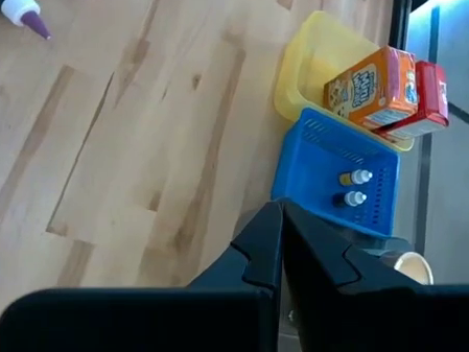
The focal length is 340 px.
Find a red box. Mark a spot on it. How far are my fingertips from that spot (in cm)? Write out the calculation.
Where the fingertips would meet: pixel (290, 220), depth ≈ 10.9 cm
Red box: pixel (432, 93), depth ≈ 37.9 cm
Forward = object depth − fingertip depth = 37.9 − 10.9 = 27.0 cm
Right of the fingertips ≈ 18.6 cm
Down from the fingertips ≈ -9.5 cm
Straight-line distance = √(forward² + right² + down²) = √(27.0² + 18.6² + (-9.5)²) = 34.1 cm
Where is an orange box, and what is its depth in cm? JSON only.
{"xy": [372, 85], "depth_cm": 38.1}
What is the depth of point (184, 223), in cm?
35.5
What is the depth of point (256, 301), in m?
0.036
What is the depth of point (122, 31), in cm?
36.5
